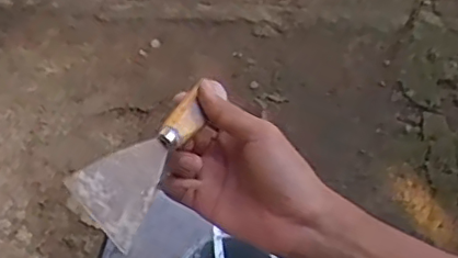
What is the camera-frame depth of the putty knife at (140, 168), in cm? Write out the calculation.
Opposite edges: (198, 84), (106, 235)
True size across the view ≈ 12.2 cm
Size in pixels = √((198 − 106)² + (235 − 84)²) = 177 px
Focal length ≈ 630 px
Distance from the camera = focal length × true size / size in pixels = 630 × 12.2 / 177 = 43.4 cm
